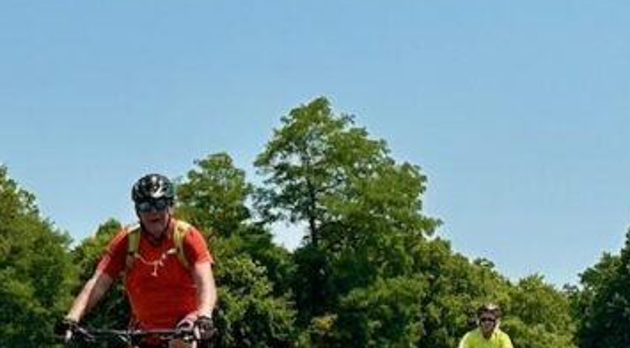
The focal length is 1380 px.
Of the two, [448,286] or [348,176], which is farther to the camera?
[448,286]

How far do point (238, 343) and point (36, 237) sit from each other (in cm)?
1183

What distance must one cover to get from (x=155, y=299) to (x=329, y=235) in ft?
184

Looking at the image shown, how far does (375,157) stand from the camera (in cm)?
6425

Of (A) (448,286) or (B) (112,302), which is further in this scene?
(A) (448,286)

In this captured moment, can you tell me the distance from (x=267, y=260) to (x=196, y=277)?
55.7 metres

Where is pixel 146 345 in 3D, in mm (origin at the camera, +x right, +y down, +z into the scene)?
(-998, 1013, 8121)

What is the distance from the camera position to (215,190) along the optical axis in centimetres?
6377

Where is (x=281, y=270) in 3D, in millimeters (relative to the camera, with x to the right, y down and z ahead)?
(-1557, 4463, 63715)

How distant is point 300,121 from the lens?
6329 centimetres

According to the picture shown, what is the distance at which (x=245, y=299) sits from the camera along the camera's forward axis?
5734 cm

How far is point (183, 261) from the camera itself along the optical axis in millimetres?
8090

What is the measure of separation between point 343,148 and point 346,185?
5.72ft

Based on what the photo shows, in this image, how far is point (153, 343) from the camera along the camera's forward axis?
318 inches

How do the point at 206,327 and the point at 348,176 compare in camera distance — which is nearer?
the point at 206,327

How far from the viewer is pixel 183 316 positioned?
323 inches

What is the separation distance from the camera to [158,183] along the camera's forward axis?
316 inches

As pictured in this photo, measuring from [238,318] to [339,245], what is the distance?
8708 mm

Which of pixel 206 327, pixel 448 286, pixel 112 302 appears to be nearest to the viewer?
pixel 206 327

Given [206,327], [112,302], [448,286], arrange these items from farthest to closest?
[448,286] > [112,302] > [206,327]

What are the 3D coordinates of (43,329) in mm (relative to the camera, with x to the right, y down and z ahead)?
(-11872, 6776, 59796)

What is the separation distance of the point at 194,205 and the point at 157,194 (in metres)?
55.8

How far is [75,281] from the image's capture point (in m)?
63.8
